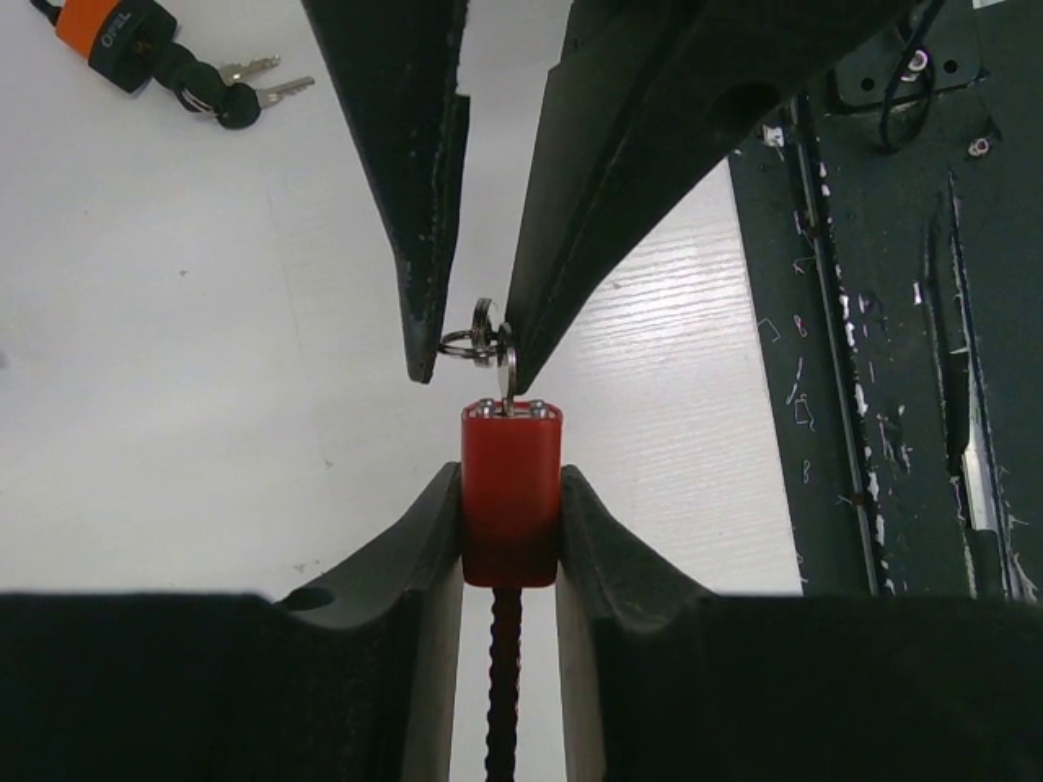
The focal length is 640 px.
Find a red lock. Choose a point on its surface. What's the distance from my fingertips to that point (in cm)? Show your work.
Where the fingertips would meet: pixel (509, 478), depth ≈ 14.9 cm
Red lock: pixel (512, 452), depth ≈ 11.0 cm
Ahead = object depth - fingertip depth = 11.0 - 14.9 = -3.9 cm
Right of the fingertips ≈ 0.2 cm
Down from the fingertips ≈ -0.9 cm
Distance = √(ahead² + right² + down²) = √((-3.9)² + 0.2² + (-0.9)²) = 4.0 cm
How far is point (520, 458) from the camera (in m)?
0.11
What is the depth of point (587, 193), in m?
0.09
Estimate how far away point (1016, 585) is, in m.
0.33
